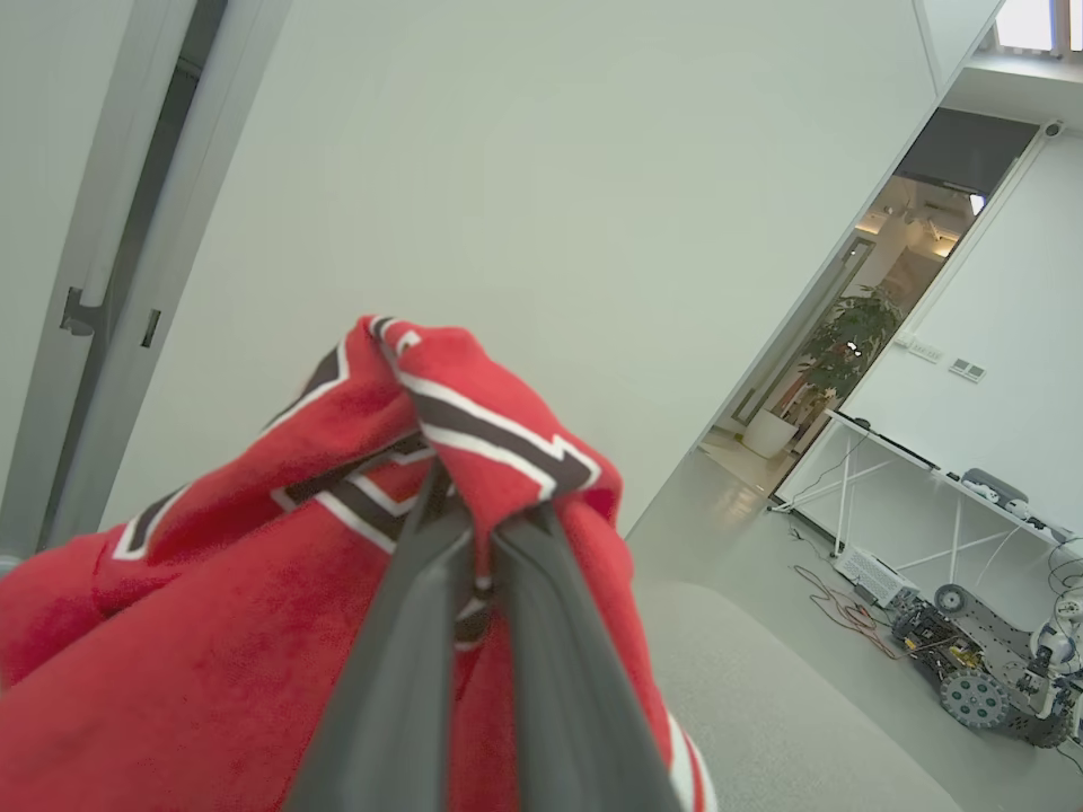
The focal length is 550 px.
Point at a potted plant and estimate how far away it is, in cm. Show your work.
Pixel: (846, 342)
Edges: (762, 454), (883, 292)
Apparent size = √((883 - 762)² + (454 - 292)²) = 202 px
Physical size ≈ 139.1 cm
Depth = focal length × physical size / apparent size = 550 × 139.1 / 202 = 378.7 cm
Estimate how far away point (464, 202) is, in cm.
53.2
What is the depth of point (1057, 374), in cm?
234.8
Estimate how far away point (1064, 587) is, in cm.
221.1
